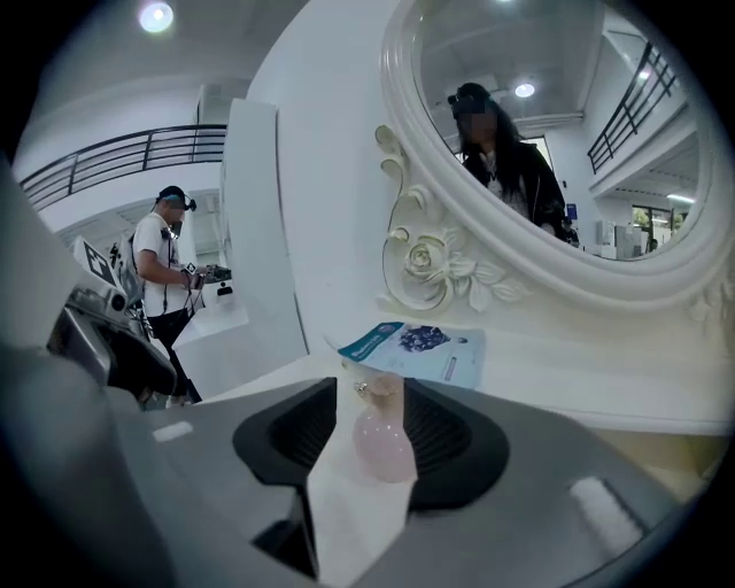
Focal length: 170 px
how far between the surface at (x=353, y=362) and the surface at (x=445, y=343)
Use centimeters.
10.6 centimetres
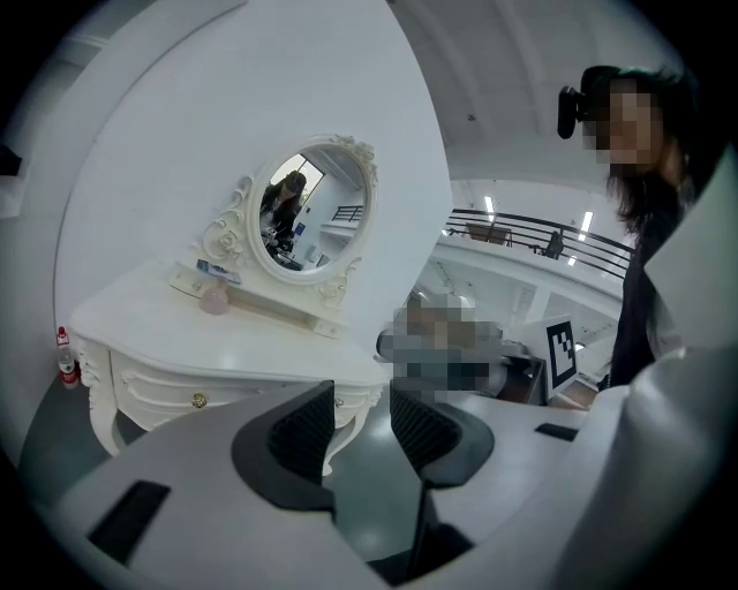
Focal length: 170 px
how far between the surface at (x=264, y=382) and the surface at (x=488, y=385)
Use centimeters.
42.6 centimetres
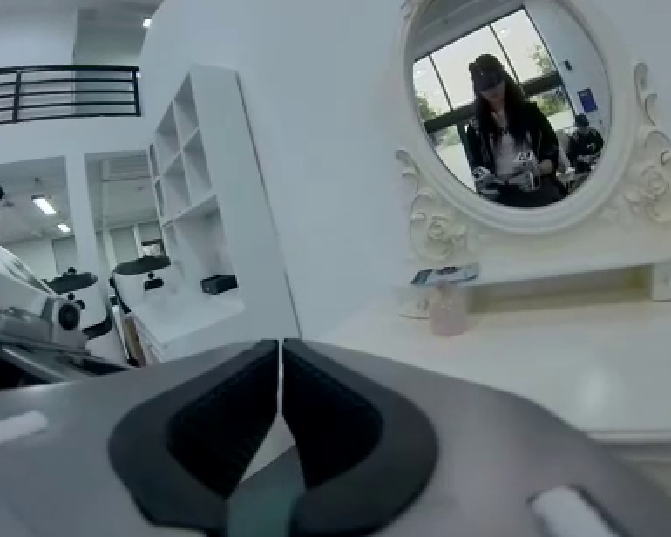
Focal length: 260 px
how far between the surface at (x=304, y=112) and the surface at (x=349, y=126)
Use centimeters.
22.7 centimetres
